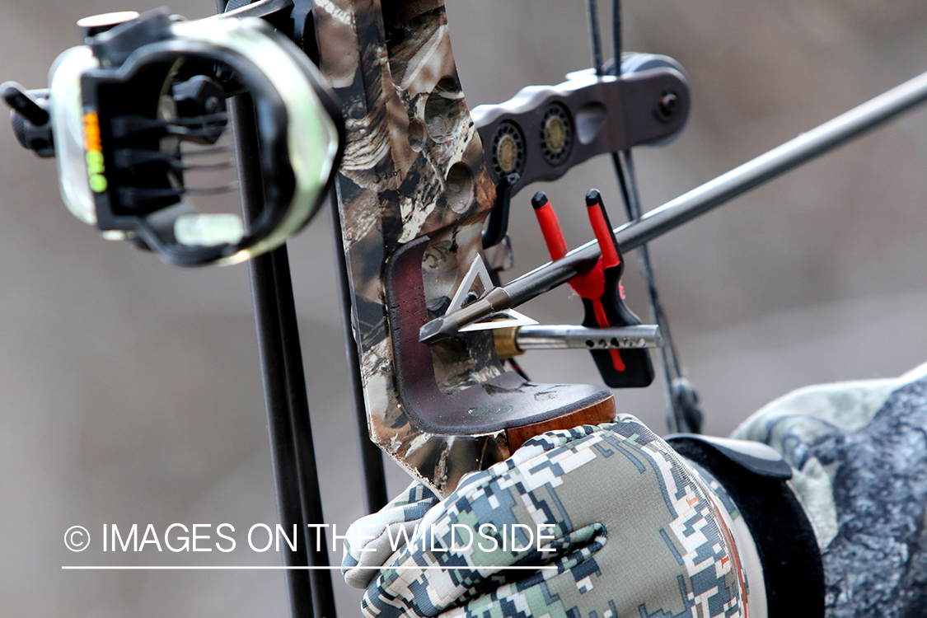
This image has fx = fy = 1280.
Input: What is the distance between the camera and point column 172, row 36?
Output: About 0.377 m.
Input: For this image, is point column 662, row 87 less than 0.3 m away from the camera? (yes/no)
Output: No.
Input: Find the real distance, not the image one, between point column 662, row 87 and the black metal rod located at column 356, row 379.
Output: About 0.202 m.
